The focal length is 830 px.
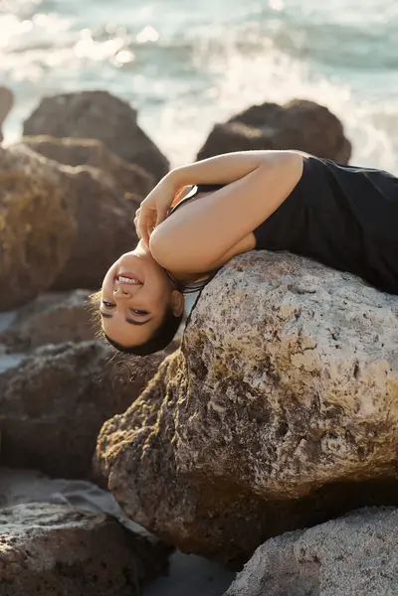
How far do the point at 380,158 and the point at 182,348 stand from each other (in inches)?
322

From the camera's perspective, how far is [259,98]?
13.7 metres

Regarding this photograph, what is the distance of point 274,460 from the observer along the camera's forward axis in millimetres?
2506

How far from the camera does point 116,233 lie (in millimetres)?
5949

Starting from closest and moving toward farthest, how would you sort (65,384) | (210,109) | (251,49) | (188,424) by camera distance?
(188,424)
(65,384)
(210,109)
(251,49)

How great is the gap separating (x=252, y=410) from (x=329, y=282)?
18.6 inches

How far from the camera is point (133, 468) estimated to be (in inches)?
124

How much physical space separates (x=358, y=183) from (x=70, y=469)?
2.05m

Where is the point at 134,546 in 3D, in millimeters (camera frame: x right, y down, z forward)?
(-260, 1010, 3357)

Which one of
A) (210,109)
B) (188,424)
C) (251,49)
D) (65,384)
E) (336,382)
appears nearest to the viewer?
(336,382)

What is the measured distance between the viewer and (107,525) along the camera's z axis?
3.31 m

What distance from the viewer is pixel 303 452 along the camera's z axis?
2436 millimetres

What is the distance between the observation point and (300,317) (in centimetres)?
244

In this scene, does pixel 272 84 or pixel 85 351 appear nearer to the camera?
pixel 85 351

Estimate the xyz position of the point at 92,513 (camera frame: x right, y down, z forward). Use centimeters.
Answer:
(-44, 89, 343)

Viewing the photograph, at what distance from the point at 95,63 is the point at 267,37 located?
3551 millimetres

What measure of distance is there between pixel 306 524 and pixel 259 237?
998 millimetres

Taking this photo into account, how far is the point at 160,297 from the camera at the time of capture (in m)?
2.86

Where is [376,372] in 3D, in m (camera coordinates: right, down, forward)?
(0.49, 0.21, 2.29)

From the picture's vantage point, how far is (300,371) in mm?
2400

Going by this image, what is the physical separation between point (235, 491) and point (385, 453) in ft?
2.36

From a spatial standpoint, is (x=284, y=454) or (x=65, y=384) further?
(x=65, y=384)

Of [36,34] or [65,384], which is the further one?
[36,34]
